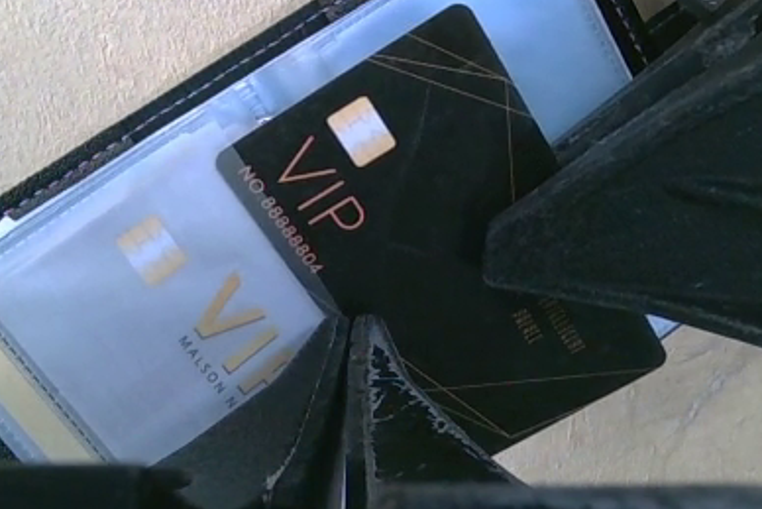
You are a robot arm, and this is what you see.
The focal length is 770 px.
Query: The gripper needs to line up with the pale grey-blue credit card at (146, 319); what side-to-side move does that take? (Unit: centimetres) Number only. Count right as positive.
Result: -3.6
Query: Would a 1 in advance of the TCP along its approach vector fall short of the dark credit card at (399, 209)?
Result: No.
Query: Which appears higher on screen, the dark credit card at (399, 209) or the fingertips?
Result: The dark credit card at (399, 209).
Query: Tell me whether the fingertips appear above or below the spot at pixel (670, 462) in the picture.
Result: Above.
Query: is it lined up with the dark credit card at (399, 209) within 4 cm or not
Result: Yes.
